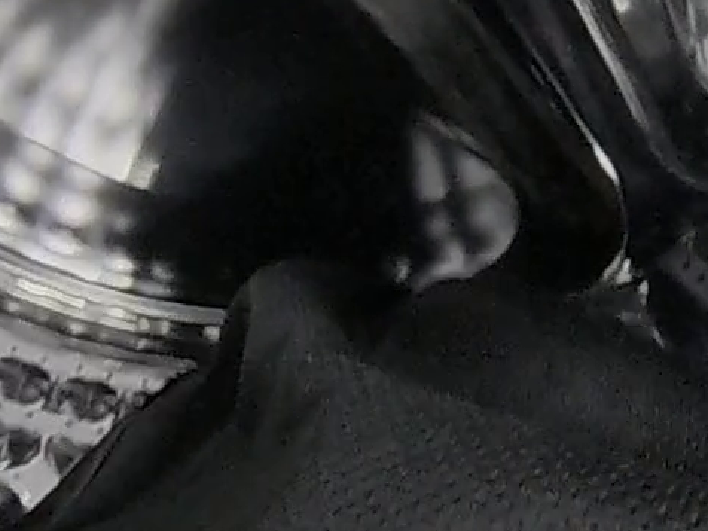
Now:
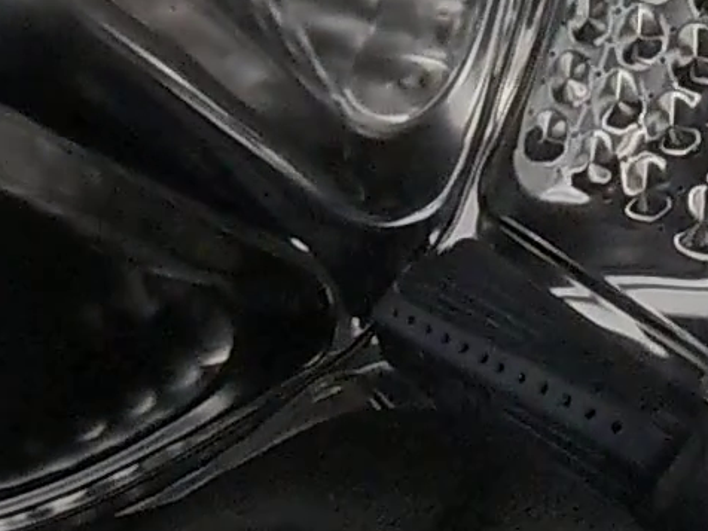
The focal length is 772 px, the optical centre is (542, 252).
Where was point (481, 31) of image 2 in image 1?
out of view
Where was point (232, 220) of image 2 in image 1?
[561, 125]
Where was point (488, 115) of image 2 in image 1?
out of view
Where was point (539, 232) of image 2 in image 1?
out of view
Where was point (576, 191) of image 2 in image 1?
out of view
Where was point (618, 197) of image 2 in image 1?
out of view
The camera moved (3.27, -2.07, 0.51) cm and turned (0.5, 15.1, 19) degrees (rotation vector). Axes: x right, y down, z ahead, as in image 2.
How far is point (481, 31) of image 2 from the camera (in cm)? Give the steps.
In image 1: out of view, so can't triangulate
Depth: about 34.5 cm
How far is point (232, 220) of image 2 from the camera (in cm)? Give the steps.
In image 1: (561, 125)
Lens distortion: too large to triangulate
Depth: about 27.7 cm
